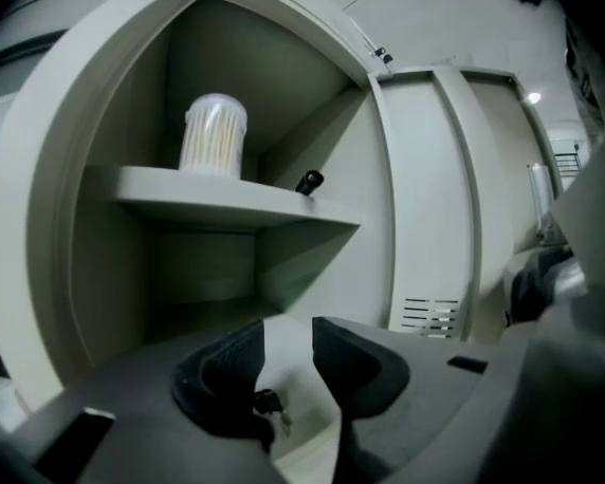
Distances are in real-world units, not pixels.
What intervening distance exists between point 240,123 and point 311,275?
0.254 metres

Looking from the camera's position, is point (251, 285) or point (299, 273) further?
point (251, 285)

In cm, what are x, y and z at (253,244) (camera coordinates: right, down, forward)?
(-15.3, 0.8, 48.1)

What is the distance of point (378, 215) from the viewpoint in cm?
20.1

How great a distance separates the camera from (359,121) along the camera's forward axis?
21.4cm

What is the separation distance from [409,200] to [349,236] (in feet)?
0.314

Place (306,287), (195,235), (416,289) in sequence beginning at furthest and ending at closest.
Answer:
(195,235) > (306,287) > (416,289)

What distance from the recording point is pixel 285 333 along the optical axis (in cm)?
27.4

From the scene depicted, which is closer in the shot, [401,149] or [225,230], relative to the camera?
[401,149]

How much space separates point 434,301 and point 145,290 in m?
0.502

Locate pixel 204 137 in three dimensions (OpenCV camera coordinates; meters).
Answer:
(-0.072, -0.079, 0.095)

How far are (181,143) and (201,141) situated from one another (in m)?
0.386

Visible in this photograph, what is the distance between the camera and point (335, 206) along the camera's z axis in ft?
0.590

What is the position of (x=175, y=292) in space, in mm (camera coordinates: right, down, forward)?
(-330, 132, 333)

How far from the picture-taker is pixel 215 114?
9.6cm

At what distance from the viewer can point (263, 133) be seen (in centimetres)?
35.6

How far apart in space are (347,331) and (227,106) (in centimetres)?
18.0

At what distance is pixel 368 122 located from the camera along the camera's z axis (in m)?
0.202

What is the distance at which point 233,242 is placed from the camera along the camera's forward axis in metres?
0.440

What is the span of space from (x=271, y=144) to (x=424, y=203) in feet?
1.344

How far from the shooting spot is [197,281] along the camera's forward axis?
0.373 meters

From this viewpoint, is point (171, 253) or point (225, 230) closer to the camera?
point (171, 253)

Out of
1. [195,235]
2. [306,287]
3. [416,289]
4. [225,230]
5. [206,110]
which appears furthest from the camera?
[225,230]
